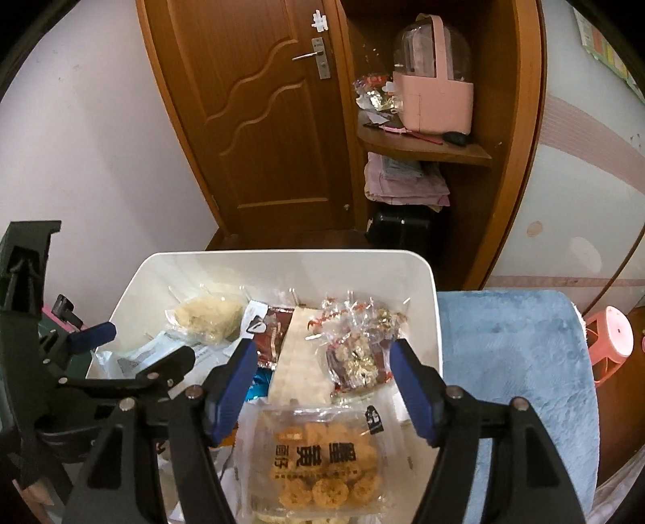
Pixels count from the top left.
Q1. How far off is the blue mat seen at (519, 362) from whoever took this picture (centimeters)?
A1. 18.3cm

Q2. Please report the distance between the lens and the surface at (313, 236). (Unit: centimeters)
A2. 136.8cm

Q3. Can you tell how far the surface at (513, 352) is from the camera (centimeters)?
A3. 19.1cm

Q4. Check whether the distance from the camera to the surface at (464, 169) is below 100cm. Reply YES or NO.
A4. YES

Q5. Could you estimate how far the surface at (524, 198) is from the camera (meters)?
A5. 0.384m

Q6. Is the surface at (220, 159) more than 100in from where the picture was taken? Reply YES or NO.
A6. NO

